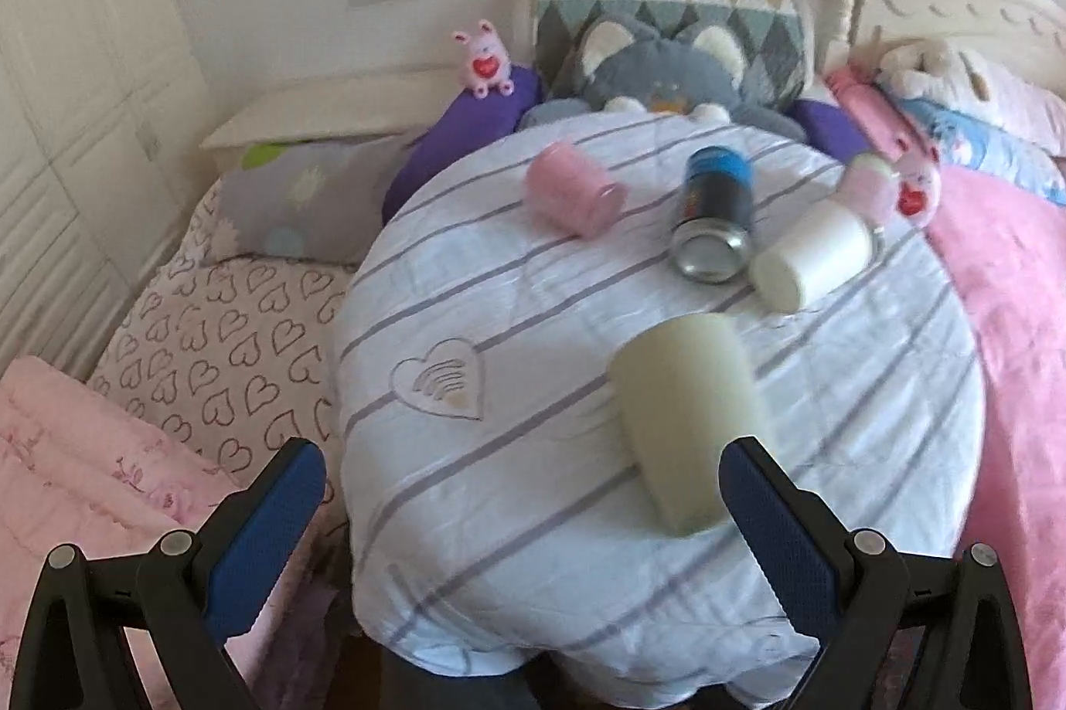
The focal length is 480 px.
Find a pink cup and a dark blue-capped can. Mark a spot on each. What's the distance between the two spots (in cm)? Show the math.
Pink cup: at (574, 187), depth ~ 36.9 cm
Dark blue-capped can: at (716, 214), depth ~ 32.3 cm
Difference across the image ~ 10.3 cm
Depth difference = 36.9 - 32.3 = 4.6 cm
Straight-line distance = sqrt(difference across the image**2 + depth difference**2) = sqrt(10.3**2 + 4.6**2) = 11.3 cm
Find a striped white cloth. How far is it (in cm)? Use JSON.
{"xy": [499, 492], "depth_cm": 25.9}
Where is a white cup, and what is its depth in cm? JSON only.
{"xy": [812, 256], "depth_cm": 29.5}
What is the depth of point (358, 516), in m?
0.292
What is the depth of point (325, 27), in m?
1.330
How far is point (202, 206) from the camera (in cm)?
126.2
